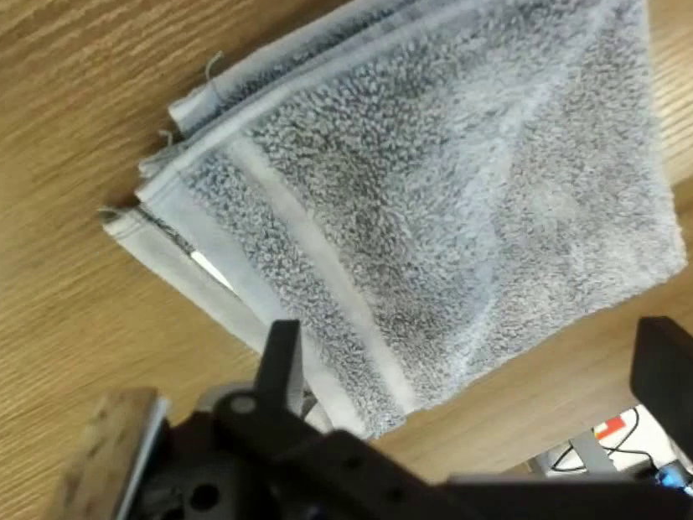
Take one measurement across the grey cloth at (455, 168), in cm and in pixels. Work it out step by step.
Real size ~ 16.3 cm
Edges: (233, 291), (647, 63)
Size in pixels = sqrt((647 - 233)**2 + (291 - 63)**2) = 473 px
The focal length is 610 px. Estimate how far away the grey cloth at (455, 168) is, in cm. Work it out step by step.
Distance = focal length * real size / size in pixels = 610 * 16.3 / 473 = 21.0 cm
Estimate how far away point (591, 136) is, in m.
0.222
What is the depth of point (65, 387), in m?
0.241
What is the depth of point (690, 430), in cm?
13.6
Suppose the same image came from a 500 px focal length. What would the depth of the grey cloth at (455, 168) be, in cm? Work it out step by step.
Distance = focal length * real size / size in pixels = 500 * 16.3 / 473 = 17.2 cm
